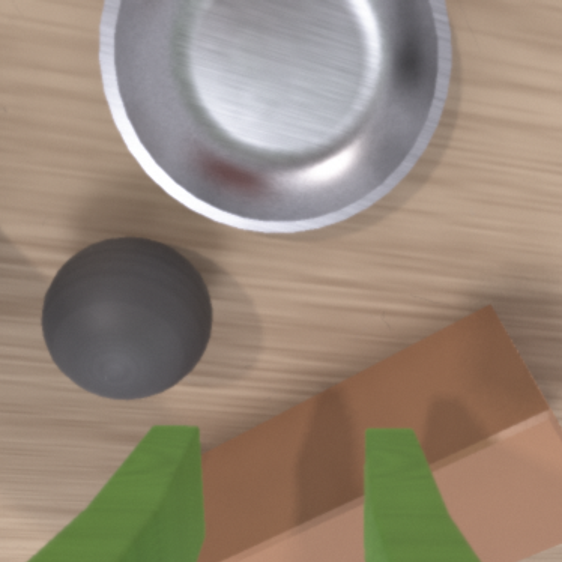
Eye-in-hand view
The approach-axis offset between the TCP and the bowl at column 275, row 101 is 2.2 inches.
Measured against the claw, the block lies right.
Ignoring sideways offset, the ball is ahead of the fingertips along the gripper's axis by 1.3 inches.
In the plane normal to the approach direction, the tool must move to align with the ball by 1.5 inches to the left and 0.9 inches up.
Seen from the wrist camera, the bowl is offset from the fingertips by 0.2 inches to the left.
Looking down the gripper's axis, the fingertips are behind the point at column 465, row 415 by 2.1 inches.
